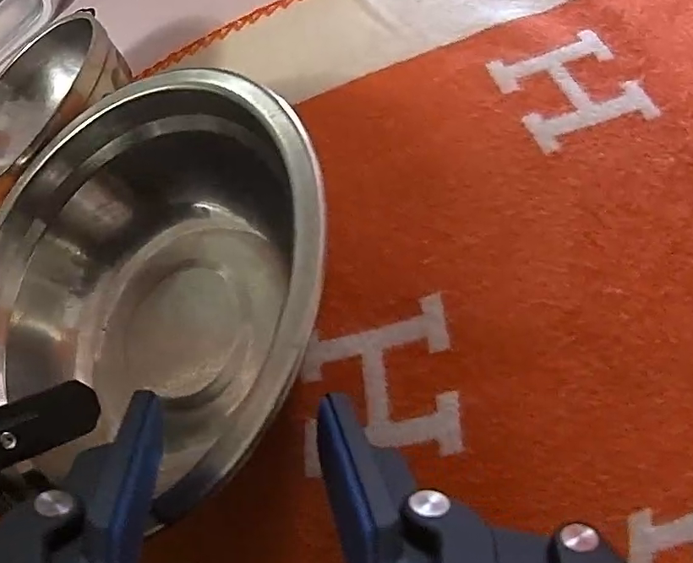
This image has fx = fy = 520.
Work out how far the large steel bowl at <152, 264> is from the camera's viewpoint. Measure in centimetres. 18.8 cm
Okay, the orange cloth at <575, 239> versus the brown-sided steel bowl at <35, 104>: which one's closer to the camera? the orange cloth
How much distance separates the camera from the spot at <31, 158>? Measure in centimetres. 17.3 cm
what is distance between the orange cloth at <575, 239> and the brown-sided steel bowl at <35, 104>
Measure in centimetres. 25.5 cm
what depth is the spot at <244, 339> at
Measure in centimetres. 16.3 cm
